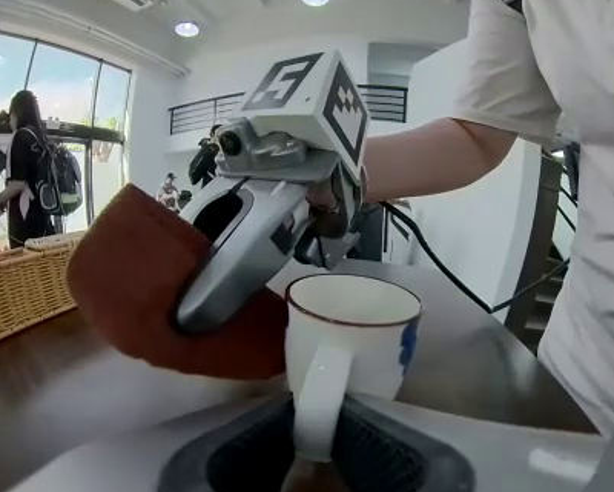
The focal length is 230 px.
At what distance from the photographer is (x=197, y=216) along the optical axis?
154 millimetres

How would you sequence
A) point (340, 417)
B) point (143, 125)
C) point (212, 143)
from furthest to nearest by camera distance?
1. point (143, 125)
2. point (212, 143)
3. point (340, 417)

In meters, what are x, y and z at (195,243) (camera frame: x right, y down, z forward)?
(-0.060, -0.002, 0.119)

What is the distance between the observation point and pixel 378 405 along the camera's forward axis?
8.1 centimetres

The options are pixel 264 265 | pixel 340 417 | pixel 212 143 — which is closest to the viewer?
pixel 340 417

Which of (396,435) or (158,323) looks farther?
(158,323)

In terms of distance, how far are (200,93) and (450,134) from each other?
6848mm

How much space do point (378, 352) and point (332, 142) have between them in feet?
0.394

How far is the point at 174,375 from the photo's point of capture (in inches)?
6.52

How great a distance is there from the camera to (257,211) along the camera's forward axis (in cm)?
13.1

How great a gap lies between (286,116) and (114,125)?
658.6 cm

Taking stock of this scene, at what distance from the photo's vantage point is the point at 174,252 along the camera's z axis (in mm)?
109

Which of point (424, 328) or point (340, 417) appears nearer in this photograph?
point (340, 417)

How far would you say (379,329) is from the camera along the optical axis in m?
0.105

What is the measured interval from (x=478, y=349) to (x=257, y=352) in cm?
25.6

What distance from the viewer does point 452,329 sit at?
0.878 ft

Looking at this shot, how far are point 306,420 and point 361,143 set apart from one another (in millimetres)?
175

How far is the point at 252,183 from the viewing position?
15.1 cm

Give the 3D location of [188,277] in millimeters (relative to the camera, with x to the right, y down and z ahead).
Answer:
(-62, 15, 112)

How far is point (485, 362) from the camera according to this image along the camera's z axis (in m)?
0.195

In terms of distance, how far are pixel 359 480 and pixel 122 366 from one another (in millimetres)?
221

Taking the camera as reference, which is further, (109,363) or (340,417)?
(109,363)

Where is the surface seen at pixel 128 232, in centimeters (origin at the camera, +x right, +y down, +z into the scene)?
(-8.5, -0.8, 9.5)
